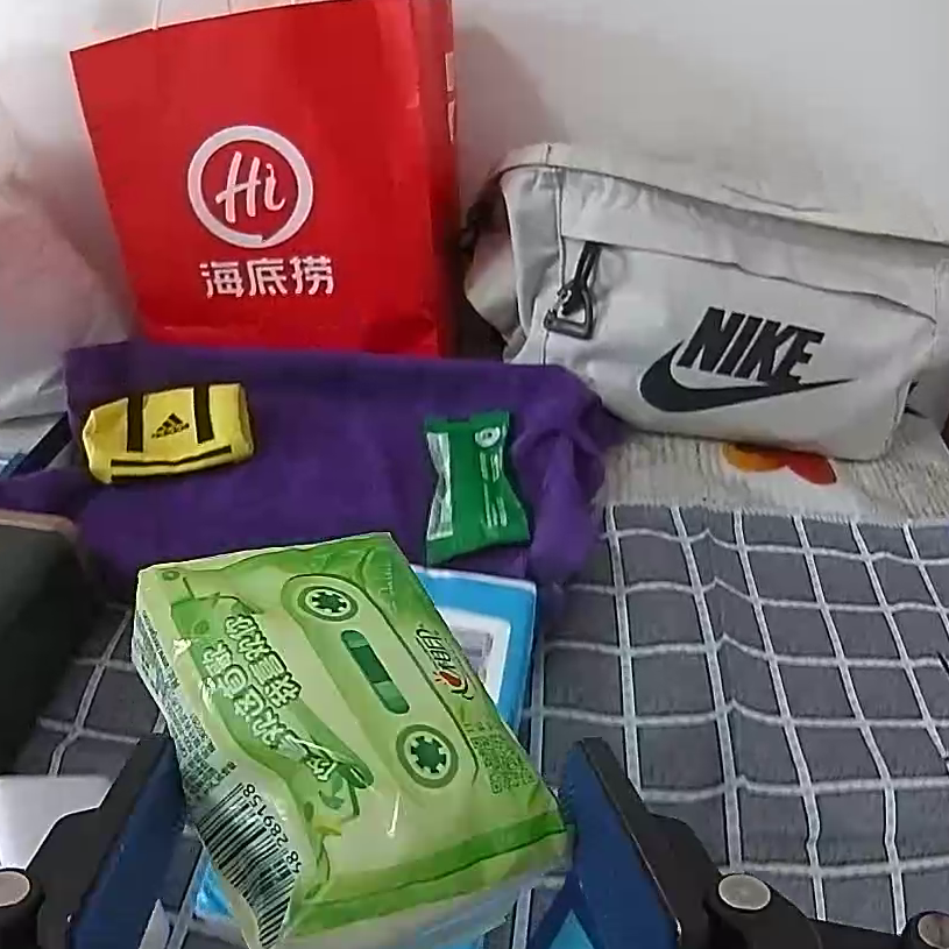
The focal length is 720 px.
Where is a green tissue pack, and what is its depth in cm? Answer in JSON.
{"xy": [369, 815], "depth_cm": 9.3}
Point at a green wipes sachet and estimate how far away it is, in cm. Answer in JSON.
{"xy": [479, 510], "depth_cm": 38.5}
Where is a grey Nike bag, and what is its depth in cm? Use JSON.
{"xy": [719, 310], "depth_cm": 37.7}
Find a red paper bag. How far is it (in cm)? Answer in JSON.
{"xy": [273, 153], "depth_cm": 38.5}
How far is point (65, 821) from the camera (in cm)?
8.8
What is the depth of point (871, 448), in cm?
41.1
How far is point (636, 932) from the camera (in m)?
0.076
